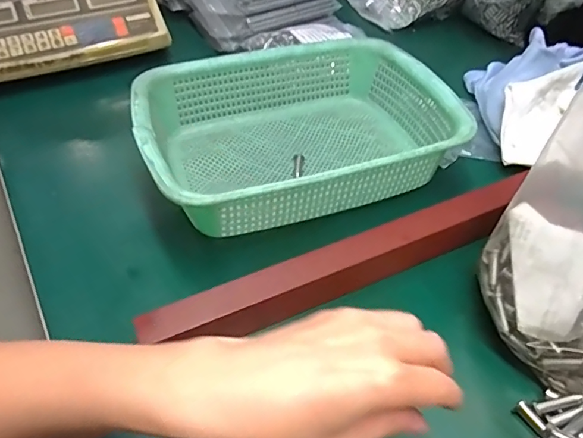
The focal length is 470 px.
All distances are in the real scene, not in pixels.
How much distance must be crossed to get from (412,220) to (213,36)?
414 mm

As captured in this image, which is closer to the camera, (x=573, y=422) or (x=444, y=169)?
(x=573, y=422)

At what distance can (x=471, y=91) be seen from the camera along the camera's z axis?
1.912ft

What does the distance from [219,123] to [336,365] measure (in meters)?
0.383

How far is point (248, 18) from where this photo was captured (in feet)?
2.119

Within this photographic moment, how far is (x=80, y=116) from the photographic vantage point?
24.36 inches

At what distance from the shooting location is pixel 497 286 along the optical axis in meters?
0.352

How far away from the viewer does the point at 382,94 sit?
553mm

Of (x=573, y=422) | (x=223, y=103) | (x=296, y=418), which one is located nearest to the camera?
(x=296, y=418)

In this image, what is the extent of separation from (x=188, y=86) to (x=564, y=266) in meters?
0.389

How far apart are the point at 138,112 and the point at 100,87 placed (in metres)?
0.245

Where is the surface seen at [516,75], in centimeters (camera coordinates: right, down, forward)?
(23.0, -14.6, 48.3)

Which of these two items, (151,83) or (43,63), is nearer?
(151,83)

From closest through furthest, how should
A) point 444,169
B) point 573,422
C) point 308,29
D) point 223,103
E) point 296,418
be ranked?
point 296,418, point 573,422, point 444,169, point 223,103, point 308,29

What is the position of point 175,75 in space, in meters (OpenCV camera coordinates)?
(-0.121, -0.149, 0.493)

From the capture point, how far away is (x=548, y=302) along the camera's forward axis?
1.014ft

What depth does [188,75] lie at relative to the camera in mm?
498

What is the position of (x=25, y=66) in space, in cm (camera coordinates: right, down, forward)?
(-32.6, -18.6, 57.9)

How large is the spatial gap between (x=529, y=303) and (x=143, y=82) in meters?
0.398

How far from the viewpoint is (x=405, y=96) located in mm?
518

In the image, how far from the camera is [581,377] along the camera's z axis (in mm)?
312

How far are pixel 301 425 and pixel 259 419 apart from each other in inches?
0.73

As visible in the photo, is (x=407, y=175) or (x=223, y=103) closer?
(x=407, y=175)
